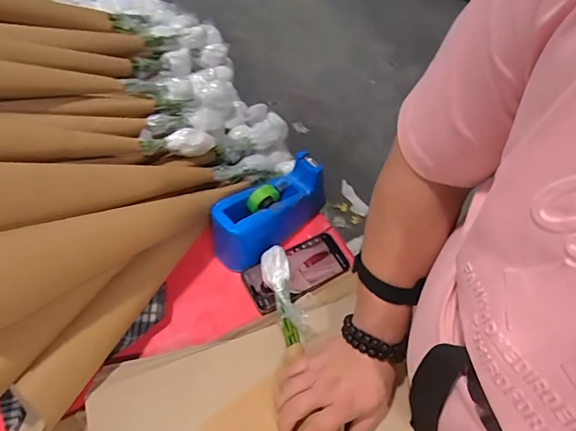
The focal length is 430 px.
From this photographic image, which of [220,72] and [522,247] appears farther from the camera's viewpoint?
[220,72]

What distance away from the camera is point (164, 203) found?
59.7 cm

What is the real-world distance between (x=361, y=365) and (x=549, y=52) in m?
0.369

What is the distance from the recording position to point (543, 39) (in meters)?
0.230

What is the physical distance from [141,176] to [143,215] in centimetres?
6.3

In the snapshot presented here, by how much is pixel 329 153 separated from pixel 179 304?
1377 mm

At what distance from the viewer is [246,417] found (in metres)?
0.535

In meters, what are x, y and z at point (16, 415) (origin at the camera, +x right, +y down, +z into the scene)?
(-0.339, 0.251, 0.555)

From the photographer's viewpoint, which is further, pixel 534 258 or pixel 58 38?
pixel 58 38

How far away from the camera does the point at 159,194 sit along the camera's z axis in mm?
614

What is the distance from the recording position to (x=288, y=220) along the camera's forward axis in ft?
2.320

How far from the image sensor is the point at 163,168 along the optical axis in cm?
63.1

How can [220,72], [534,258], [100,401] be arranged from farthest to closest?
[220,72] → [100,401] → [534,258]

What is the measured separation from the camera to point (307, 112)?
6.861 ft

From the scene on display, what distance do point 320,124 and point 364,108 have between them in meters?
0.276

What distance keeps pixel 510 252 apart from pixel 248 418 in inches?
15.77

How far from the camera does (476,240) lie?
0.944ft

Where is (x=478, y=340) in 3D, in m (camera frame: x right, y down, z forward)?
(0.129, 0.085, 0.290)

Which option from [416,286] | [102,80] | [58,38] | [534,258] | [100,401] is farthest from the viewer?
[58,38]

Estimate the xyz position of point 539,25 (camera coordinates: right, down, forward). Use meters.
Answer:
(0.135, -0.103, 0.229)

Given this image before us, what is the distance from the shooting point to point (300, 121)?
204.8cm

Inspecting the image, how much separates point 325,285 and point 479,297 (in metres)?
0.380
